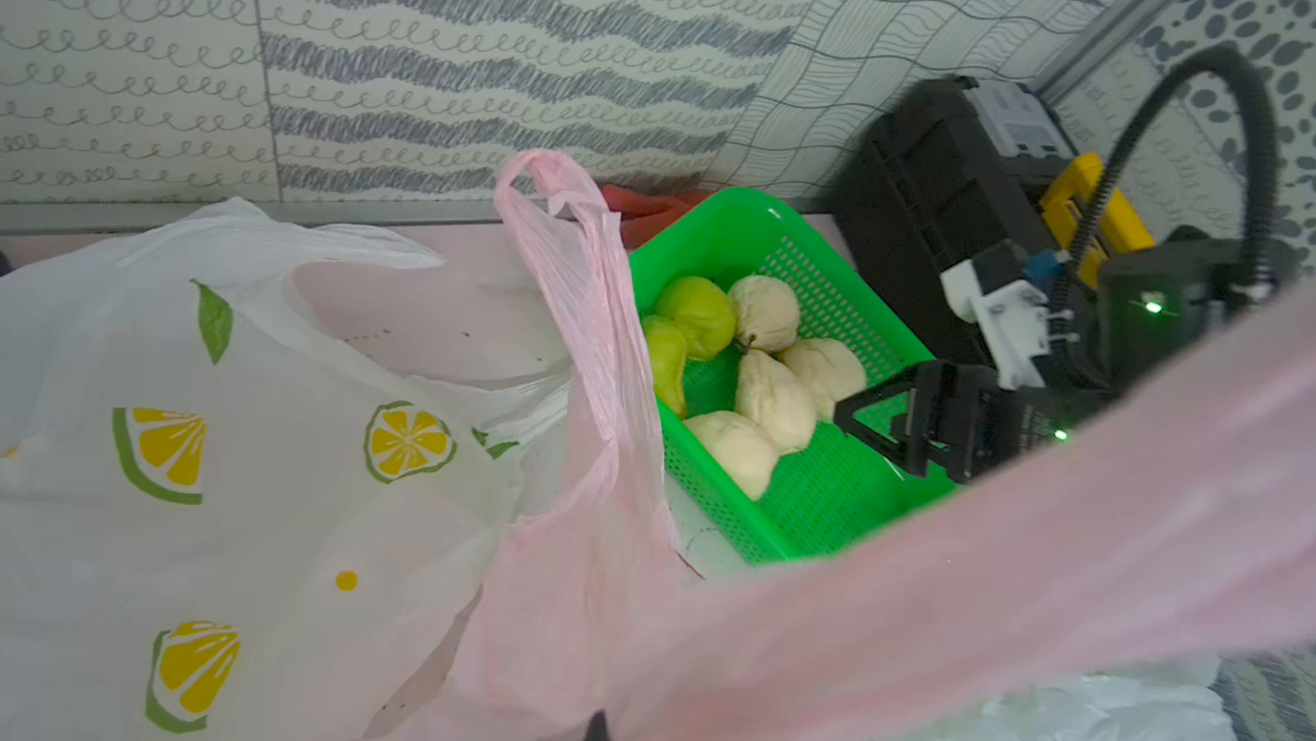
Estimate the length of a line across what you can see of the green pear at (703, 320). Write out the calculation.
True size ≈ 7.1 cm
Opposite edges: (673, 280), (725, 348)
Size in the image = √((725 - 673)² + (348 - 280)²) = 86 px
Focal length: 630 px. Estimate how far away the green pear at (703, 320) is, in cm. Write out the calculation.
Depth = focal length · true size / size in the image = 630 · 7.1 / 86 = 52.0 cm
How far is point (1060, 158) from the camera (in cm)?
64.5
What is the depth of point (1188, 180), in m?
0.636
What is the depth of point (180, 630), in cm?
33.9
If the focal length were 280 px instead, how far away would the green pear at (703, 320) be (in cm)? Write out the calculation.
Depth = focal length · true size / size in the image = 280 · 7.1 / 86 = 23.1 cm
